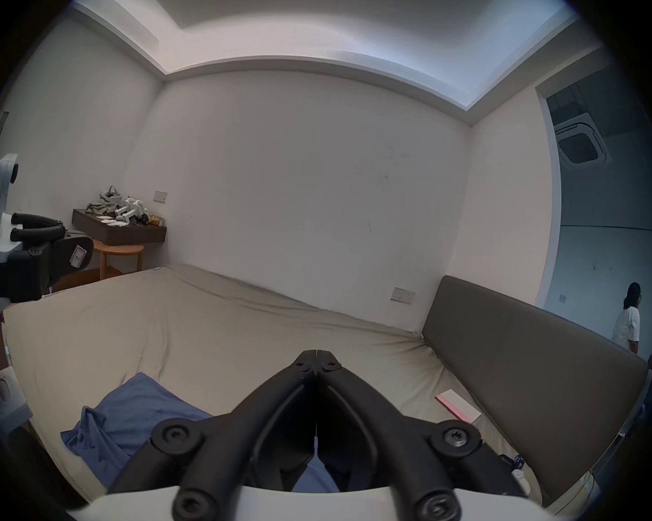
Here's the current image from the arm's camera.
1. How far is the surface at (241,222) from where the picture was taken? Use meters. Reply in plain English.
The camera is 1.38 metres from the surface at (241,222).
2. The surface at (297,124) vs the surface at (485,274): is the first one nearer the camera? (yes/no)
no
3. Using depth, how far is the surface at (455,196) from the surface at (241,222)? Use meters. Reply in plain English.
Close to 1.63 metres.
4. Between the surface at (457,396) and the surface at (474,253), what's closest to the camera? Reply in plain English.
The surface at (457,396) is closer to the camera.
5. The surface at (455,196) is how far from the camera? Use meters. Reply in plain English.
1.33 metres, roughly.
